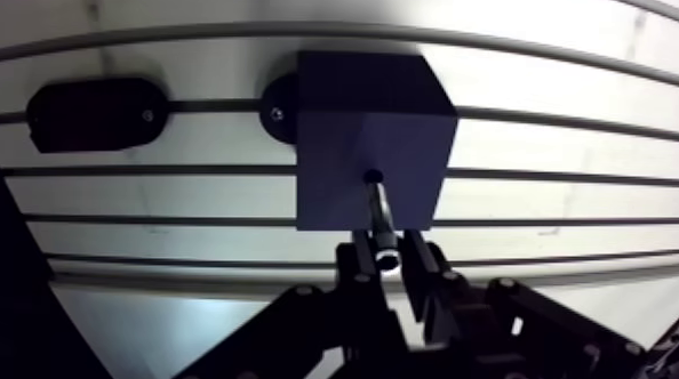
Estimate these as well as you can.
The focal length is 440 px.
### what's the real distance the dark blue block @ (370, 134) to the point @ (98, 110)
0.167 meters

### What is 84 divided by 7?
84 divided by 7 is 12.

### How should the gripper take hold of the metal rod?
Close the fingers gently on both sides of the rod and keep it lined up with the hole so it doesn't jam.

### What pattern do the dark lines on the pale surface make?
They run roughly side by side across the surface as slightly curved stripes.

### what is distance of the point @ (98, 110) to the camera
0.237 meters

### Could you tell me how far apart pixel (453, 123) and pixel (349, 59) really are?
0.072 meters

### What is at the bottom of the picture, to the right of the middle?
Part of a black robot gripper

